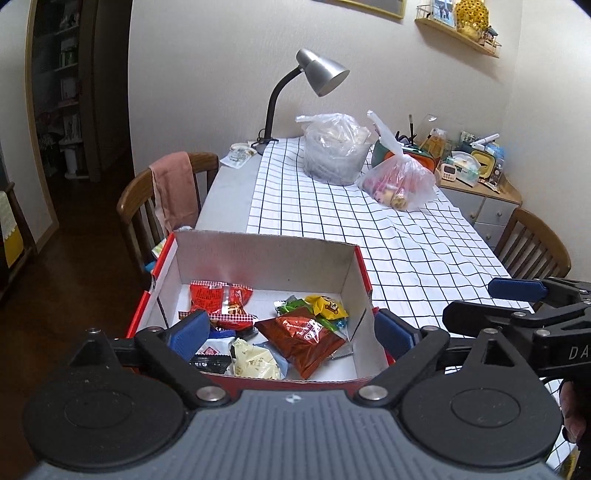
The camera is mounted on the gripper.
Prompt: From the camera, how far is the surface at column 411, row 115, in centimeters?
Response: Depth: 106.7 centimeters.

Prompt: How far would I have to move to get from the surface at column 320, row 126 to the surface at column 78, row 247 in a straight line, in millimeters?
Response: About 1709 millimeters, straight-line.

